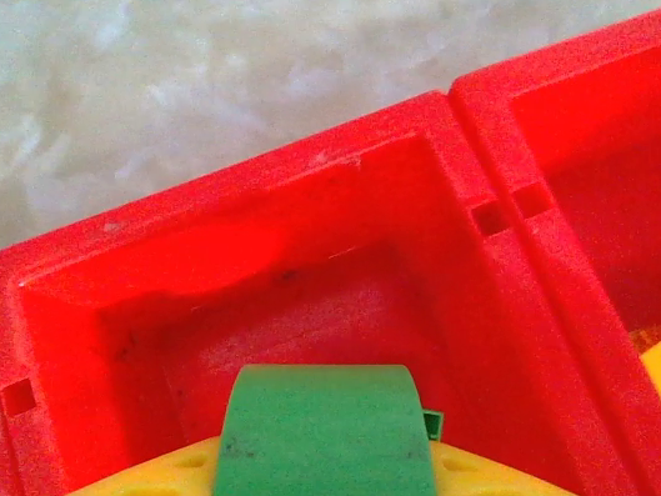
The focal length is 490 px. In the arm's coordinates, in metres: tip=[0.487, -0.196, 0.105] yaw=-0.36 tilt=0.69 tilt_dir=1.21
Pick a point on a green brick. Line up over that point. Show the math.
Green brick: pixel (326, 465)
Spot straight below the gripper: (324, 467)
Error right in the image ~ 0.000 m
Error up in the image ~ 0.003 m
Image right, in the arm's axes = (cos(yaw), sin(yaw)) = (cos(-0.36), sin(-0.36)) = (0.936, -0.352)
Image up, in the arm's axes = (-sin(yaw), cos(yaw)) = (0.352, 0.936)
Move = error right * image right + error up * image up = 0.000 * (0.936, -0.352) + 0.003 * (0.352, 0.936) = (0.001, 0.003) m
Target = tip + move = (0.487, -0.196) + (0.001, 0.003) = (0.488, -0.193) m
Length of the move = sqrt(0.001**2 + 0.003**2) = 0.003 m
Already lined up (within 0.02 m)? 0.003 < 0.02, so yes
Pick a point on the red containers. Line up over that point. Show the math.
Red containers: pixel (228, 189)
Spot straight below the gripper: (324, 467)
Error right in the image ~ -0.023 m
Error up in the image ~ 0.061 m
Image right, in the arm's axes = (cos(yaw), sin(yaw)) = (cos(-0.36), sin(-0.36)) = (0.936, -0.352)
Image up, in the arm's axes = (-sin(yaw), cos(yaw)) = (0.352, 0.936)
Move = error right * image right + error up * image up = -0.023 * (0.936, -0.352) + 0.061 * (0.352, 0.936) = (0.000, 0.065) m
Target = tip + move = (0.487, -0.196) + (0.000, 0.065) = (0.487, -0.131) m
Length of the move = sqrt(0.000**2 + 0.065**2) = 0.065 m
Already lined up (within 0.02 m)? 0.065 >= 0.02, so no
